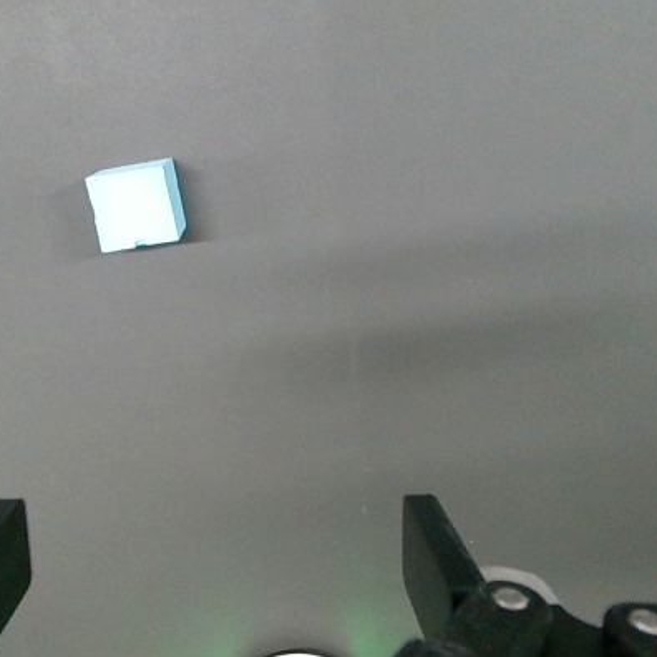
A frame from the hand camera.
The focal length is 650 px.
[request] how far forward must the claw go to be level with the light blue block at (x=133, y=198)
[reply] 336 millimetres
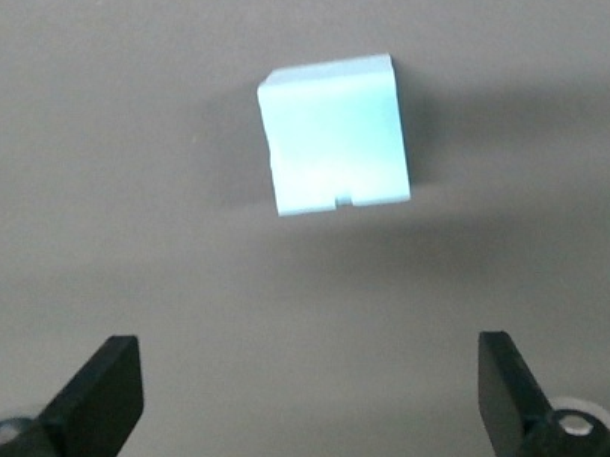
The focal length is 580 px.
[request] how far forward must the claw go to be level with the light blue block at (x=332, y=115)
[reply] 92 millimetres
